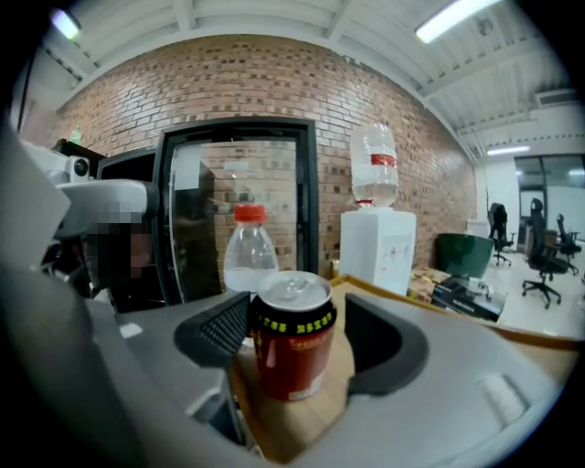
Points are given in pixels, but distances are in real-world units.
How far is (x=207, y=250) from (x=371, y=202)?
26.36 inches

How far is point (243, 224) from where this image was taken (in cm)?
13.4

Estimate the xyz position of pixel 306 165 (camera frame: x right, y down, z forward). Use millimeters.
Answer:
(27, -132, 275)

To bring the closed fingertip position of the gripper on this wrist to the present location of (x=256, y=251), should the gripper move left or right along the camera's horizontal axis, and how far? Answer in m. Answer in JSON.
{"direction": "left", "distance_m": 0.030}

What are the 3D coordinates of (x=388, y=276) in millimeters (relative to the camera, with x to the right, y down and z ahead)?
(417, 214, 525)

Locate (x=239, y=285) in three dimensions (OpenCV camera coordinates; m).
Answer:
(-0.055, 0.057, 0.126)

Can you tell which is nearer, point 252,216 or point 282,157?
point 252,216

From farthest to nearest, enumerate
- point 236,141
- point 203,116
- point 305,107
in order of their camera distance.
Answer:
point 305,107
point 203,116
point 236,141

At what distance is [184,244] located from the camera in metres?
0.270

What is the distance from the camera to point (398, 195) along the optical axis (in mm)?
954

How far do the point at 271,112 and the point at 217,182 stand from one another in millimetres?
698

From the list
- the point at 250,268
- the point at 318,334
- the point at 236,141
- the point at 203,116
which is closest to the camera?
the point at 318,334

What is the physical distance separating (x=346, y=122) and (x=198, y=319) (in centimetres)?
114.6

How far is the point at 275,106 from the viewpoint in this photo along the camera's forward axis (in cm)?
66.7

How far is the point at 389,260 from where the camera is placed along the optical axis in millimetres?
516

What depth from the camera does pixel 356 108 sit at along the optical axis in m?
0.800

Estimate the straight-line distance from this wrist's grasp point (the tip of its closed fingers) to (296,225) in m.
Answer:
0.205

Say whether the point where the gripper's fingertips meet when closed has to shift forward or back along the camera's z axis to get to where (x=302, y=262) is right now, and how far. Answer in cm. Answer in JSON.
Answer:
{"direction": "forward", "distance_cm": 19.0}

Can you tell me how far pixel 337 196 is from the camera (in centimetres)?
80.7

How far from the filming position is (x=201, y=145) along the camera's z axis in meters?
0.255

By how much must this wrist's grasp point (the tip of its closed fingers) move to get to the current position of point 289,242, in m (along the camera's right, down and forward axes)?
(-0.004, -0.021, 0.202)

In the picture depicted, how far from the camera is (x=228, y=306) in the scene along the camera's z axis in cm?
6.5

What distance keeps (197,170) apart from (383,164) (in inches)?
28.10

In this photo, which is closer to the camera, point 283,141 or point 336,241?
point 283,141

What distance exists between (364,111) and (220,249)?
1311 millimetres

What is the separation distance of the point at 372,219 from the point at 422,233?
1153 millimetres

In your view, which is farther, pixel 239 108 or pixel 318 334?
pixel 239 108
